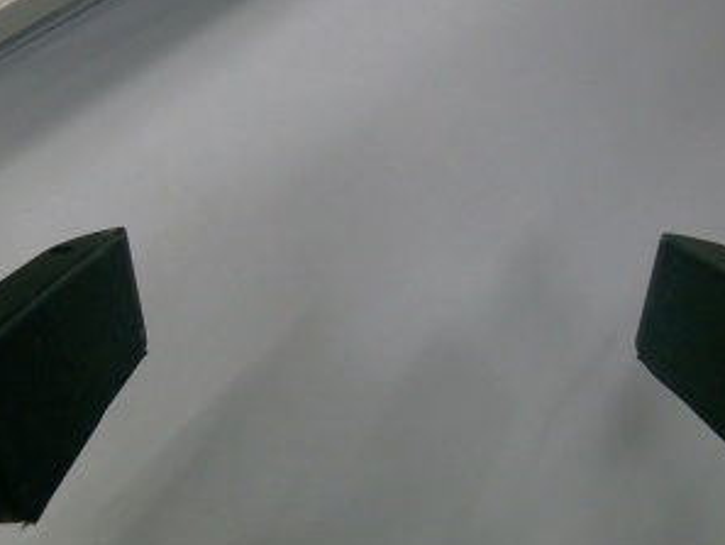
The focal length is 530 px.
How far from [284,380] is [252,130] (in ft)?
0.260

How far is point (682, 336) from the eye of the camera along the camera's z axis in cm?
8.9

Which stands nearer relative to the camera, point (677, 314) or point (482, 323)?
point (677, 314)

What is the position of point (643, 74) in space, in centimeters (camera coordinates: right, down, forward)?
(8.8, -6.2, 16.6)

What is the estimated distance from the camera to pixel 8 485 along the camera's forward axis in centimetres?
6.3

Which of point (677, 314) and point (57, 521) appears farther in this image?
point (57, 521)

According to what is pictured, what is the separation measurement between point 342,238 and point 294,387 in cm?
4.2

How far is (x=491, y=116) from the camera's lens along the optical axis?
0.529ft

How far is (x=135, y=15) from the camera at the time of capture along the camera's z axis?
0.188m

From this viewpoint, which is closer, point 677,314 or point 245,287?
point 677,314

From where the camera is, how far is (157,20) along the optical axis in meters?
0.186

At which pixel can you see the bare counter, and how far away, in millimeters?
(386,155), 156 millimeters

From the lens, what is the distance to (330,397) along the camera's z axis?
125 mm

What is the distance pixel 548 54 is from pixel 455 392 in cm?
11.6

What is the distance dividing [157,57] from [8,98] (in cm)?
5.1

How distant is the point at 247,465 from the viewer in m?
0.119

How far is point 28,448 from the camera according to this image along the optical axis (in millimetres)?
65

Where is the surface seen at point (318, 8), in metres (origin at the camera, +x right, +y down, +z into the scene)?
(-0.016, -0.094, 0.186)
